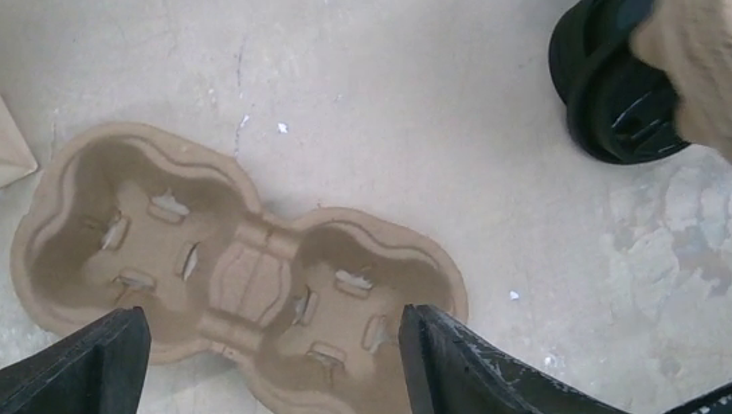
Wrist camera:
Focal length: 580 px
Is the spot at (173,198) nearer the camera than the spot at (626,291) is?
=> yep
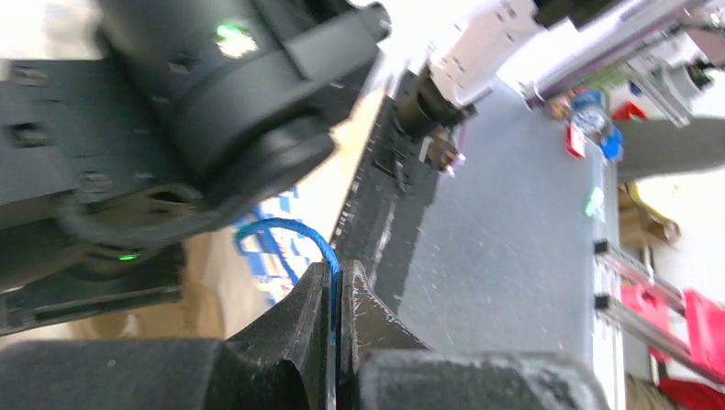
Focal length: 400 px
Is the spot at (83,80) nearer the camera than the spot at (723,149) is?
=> yep
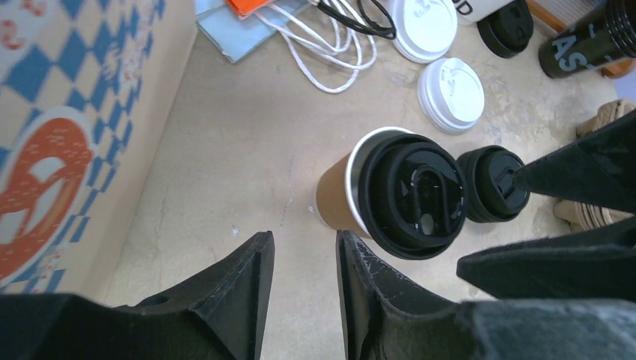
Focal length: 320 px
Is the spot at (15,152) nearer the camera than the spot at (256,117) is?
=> yep
